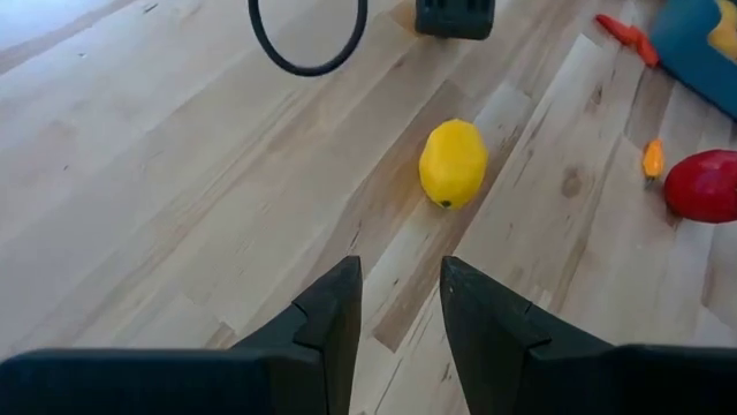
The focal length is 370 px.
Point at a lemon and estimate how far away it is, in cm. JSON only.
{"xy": [454, 157], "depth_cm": 25.7}
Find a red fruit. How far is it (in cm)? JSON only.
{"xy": [703, 178], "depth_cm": 32.8}
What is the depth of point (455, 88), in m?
0.343
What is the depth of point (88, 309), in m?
0.206
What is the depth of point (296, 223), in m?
0.257
